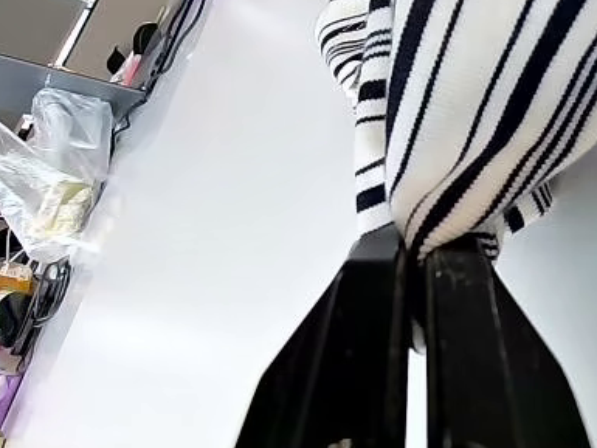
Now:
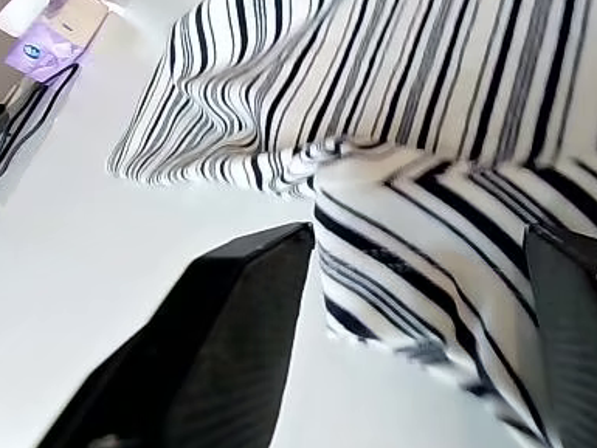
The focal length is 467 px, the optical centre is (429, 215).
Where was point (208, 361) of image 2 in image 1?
on the gripper
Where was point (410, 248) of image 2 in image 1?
moved
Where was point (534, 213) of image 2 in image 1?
moved
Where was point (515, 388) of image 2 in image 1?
moved
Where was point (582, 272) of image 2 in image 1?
on the gripper
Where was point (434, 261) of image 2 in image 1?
moved
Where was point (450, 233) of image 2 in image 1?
moved
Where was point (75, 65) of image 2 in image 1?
out of view
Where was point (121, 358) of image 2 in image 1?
on the gripper
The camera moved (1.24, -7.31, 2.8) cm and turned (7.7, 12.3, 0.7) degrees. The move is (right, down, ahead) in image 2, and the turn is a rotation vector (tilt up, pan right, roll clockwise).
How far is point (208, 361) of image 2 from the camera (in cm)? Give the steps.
Match in image 1: it moves with the camera, so can't triangulate
Estimated depth ≈ 6.1 cm
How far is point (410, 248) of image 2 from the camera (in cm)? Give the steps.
Match in image 1: it moved, so can't triangulate
Estimated depth ≈ 11.3 cm
